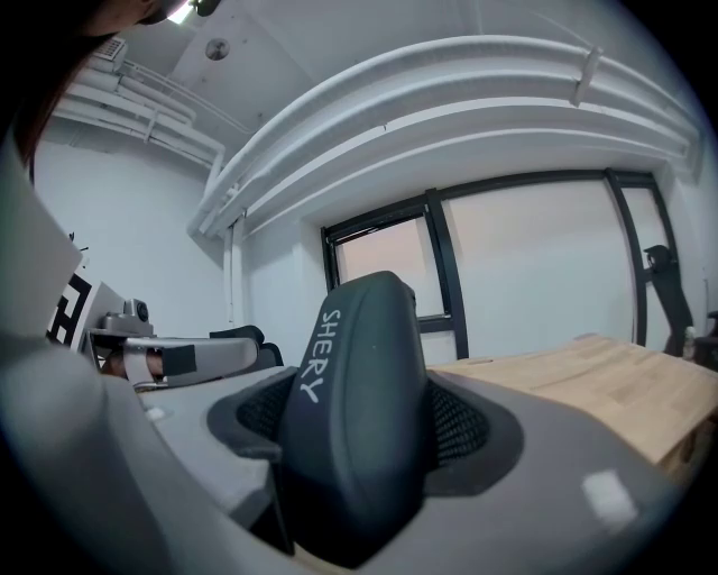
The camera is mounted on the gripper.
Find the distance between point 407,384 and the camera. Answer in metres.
0.078 m.

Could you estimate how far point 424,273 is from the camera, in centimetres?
115.1 cm.

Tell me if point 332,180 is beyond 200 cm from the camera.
No.

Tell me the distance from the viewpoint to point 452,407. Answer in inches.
2.6 in.

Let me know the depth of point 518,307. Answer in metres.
0.853 m.

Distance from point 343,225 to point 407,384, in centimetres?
141.8 cm.

